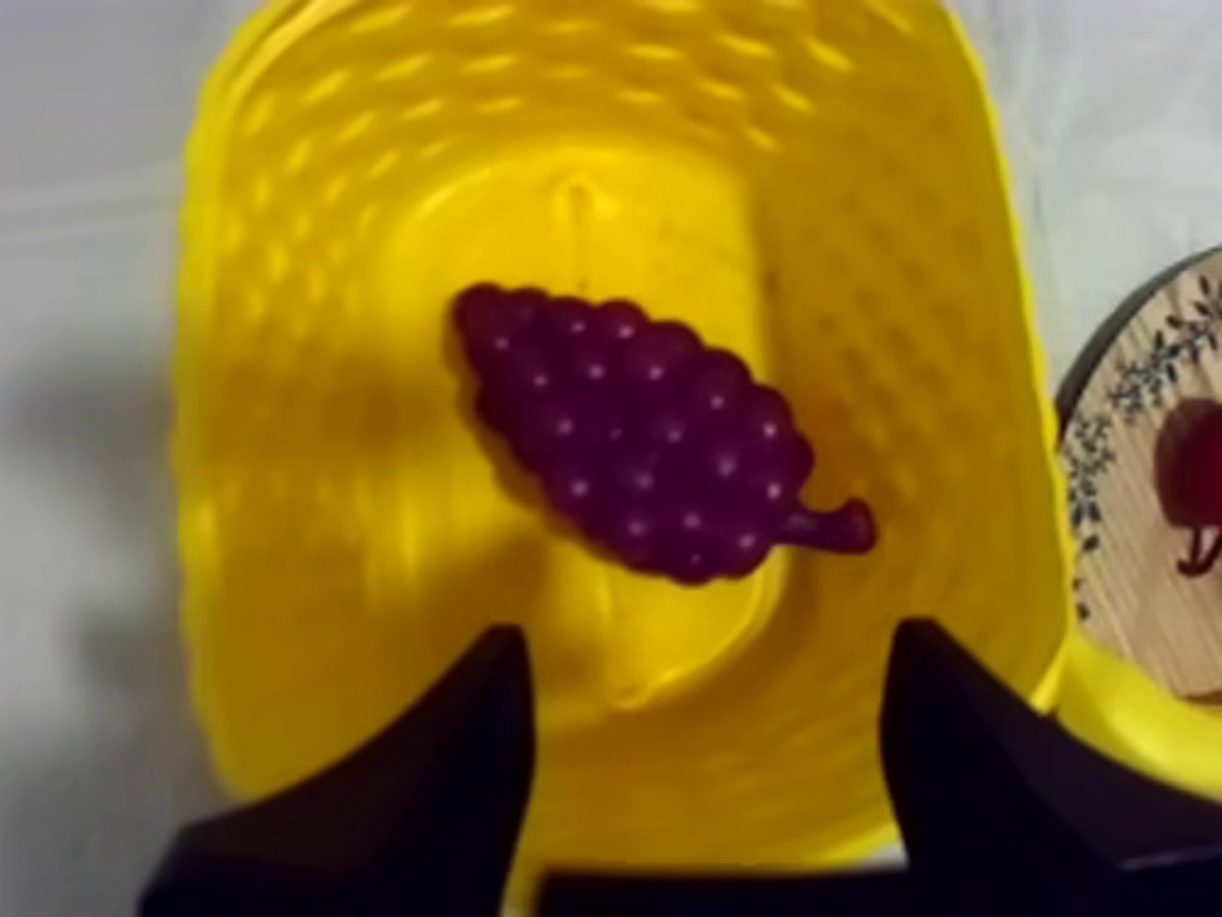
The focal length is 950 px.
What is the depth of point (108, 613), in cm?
27.6
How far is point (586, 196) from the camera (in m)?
0.304
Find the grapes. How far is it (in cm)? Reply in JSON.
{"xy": [647, 467], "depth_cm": 25.1}
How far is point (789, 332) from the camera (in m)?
0.307
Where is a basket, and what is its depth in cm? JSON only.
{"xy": [284, 296], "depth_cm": 23.1}
